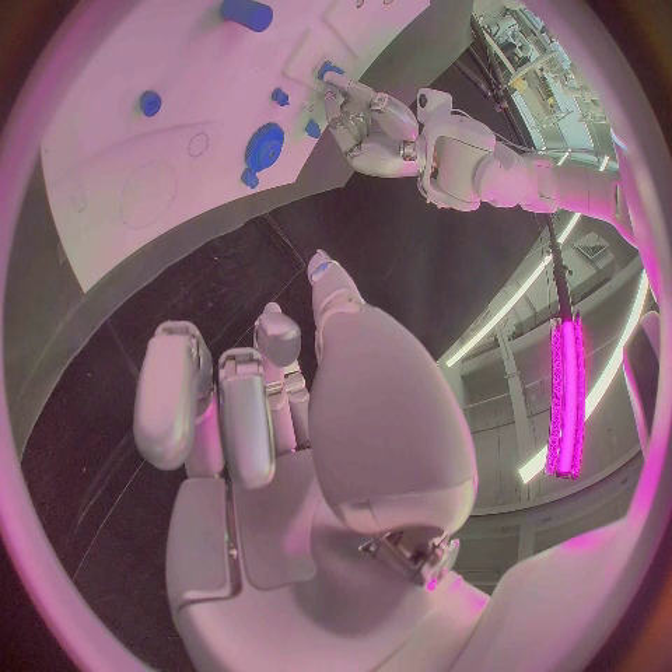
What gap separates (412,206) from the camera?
34.57 inches

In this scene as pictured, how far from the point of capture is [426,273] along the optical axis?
39.77 inches

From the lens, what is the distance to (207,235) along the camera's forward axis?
25.5 centimetres

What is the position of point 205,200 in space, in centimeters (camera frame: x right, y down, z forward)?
(-16.2, -14.0, 19.0)

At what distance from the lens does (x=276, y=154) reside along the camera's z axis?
0.693 feet

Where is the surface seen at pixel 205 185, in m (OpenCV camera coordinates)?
(-0.150, -0.146, 0.172)

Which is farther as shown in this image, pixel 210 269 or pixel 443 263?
pixel 443 263

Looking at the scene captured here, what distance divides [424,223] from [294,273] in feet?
2.46

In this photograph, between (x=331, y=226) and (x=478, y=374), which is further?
(x=478, y=374)

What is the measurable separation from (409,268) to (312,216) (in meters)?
0.59

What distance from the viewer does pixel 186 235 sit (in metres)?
0.21

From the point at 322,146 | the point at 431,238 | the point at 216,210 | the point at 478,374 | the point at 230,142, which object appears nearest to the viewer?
the point at 230,142

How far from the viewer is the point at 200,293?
62.6 centimetres

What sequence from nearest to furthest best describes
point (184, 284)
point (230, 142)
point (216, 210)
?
point (230, 142)
point (216, 210)
point (184, 284)

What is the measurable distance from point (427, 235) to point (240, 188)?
1.02 meters

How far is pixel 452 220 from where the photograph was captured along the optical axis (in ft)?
2.84

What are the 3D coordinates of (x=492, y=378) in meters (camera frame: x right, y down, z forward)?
(2.578, 0.549, 2.308)

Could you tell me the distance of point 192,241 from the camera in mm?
229

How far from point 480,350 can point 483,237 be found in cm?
266.6

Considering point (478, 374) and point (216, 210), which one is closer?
point (216, 210)

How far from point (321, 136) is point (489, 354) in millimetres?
3643

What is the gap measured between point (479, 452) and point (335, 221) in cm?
306.7

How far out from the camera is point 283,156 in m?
0.26
